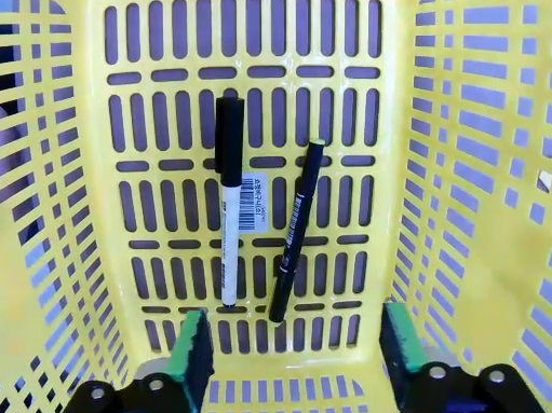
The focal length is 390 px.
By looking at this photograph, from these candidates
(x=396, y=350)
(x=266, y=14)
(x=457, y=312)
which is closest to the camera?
(x=396, y=350)

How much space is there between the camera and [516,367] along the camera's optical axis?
0.426 feet

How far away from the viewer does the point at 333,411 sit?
255 millimetres

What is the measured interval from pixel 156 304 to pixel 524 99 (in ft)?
0.84

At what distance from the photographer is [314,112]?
0.723 ft

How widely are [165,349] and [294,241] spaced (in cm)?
14.0

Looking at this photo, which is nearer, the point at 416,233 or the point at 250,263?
the point at 416,233

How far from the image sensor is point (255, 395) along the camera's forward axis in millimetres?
269

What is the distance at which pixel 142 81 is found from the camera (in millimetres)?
208

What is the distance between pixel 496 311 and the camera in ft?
0.48

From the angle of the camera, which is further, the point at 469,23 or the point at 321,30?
the point at 321,30

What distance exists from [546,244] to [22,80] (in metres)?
0.23

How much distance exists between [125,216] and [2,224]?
100 mm

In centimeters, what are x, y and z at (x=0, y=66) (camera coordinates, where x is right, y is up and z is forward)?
(-11.7, 5.9, 12.8)

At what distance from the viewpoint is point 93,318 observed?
0.726ft

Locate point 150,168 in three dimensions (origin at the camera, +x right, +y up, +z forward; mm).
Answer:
(-76, 23, 228)

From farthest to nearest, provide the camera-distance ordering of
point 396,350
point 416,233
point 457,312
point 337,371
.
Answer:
point 337,371, point 416,233, point 457,312, point 396,350

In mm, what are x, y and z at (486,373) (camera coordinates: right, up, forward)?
(58, -46, 90)

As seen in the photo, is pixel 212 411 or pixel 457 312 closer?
pixel 457 312

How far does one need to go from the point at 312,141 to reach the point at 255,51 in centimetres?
6.2

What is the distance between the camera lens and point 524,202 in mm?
127

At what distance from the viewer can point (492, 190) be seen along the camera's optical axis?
14.7 centimetres

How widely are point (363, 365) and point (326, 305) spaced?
0.07 meters
